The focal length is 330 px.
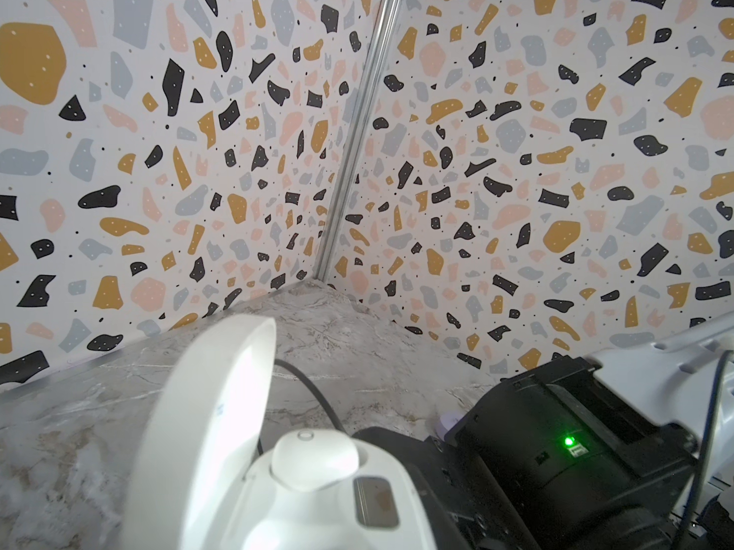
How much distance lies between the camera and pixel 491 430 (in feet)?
0.614

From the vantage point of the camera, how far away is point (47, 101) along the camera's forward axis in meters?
0.307

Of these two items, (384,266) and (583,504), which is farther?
(384,266)

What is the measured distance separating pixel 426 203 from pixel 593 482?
71.7 centimetres

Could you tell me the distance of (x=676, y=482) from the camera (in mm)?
152

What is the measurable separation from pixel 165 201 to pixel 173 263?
9.9 cm

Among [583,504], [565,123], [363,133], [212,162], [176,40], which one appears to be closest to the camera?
[583,504]

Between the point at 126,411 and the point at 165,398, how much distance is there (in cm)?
41.8

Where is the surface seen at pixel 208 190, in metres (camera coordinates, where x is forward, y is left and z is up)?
(0.521, 0.259, 0.127)

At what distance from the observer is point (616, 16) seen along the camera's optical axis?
668mm

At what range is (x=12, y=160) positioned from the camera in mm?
297

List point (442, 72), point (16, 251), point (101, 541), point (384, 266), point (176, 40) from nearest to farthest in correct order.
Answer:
point (101, 541) < point (16, 251) < point (176, 40) < point (442, 72) < point (384, 266)

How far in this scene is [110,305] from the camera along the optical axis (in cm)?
43.5

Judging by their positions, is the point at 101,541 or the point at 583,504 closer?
the point at 583,504

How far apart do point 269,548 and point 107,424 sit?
0.418 meters

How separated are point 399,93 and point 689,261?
2.062ft

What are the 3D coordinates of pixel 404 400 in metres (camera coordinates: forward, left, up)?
(0.573, -0.060, -0.203)

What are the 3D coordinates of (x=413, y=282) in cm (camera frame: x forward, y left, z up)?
(86.8, -11.2, -2.2)

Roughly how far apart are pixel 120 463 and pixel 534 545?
1.242 ft

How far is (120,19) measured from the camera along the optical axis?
13.52 inches

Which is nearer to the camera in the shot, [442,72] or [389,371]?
[389,371]

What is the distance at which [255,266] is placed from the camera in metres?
0.697

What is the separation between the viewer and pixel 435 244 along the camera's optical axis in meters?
0.834
